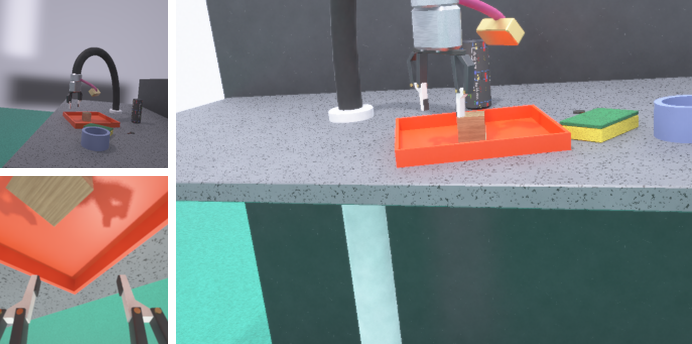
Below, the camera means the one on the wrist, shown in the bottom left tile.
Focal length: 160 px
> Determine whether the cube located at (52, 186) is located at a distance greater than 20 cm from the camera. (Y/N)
N
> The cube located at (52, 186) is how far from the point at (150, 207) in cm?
10.0 cm
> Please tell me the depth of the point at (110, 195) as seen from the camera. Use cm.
14.5 cm
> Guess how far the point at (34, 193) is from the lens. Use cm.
10.4 cm
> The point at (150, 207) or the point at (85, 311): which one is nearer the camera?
the point at (150, 207)
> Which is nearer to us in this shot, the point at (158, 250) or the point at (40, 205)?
the point at (40, 205)
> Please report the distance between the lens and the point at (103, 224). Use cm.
16.7 cm
